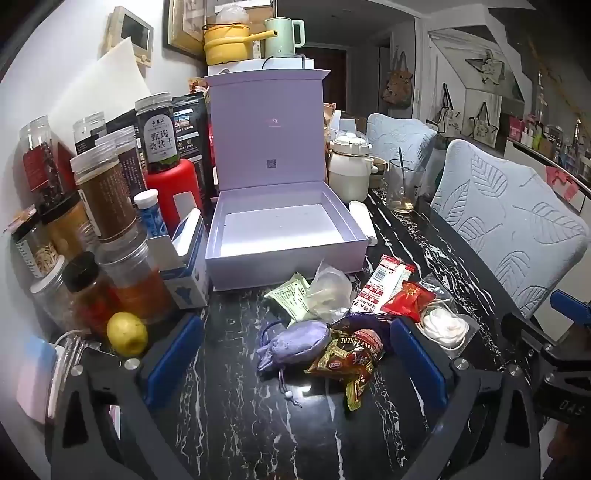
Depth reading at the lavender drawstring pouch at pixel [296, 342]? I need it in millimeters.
The z-distance from the camera to the lavender drawstring pouch at pixel [296, 342] is 188 mm.
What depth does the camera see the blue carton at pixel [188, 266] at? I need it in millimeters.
The blue carton at pixel [188, 266] has a depth from the camera of 242 mm.
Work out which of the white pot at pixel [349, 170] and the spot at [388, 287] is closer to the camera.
The white pot at pixel [349, 170] and the spot at [388, 287] differ in depth, and the closer of them is the spot at [388, 287].
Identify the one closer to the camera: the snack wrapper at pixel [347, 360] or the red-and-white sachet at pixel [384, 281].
For the snack wrapper at pixel [347, 360] versus the red-and-white sachet at pixel [384, 281], closer to the camera is the snack wrapper.
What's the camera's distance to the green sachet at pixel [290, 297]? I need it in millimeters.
The green sachet at pixel [290, 297] is at a depth of 278 mm.
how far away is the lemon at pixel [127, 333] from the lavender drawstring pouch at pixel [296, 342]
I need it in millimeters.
In the real scene, the lavender drawstring pouch at pixel [296, 342] and the lemon at pixel [127, 333] are separated by 187 mm, point to point.
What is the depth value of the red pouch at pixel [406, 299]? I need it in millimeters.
Along the camera's viewing axis, the red pouch at pixel [406, 299] is 243 mm out.
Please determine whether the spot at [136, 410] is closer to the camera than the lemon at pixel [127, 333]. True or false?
true
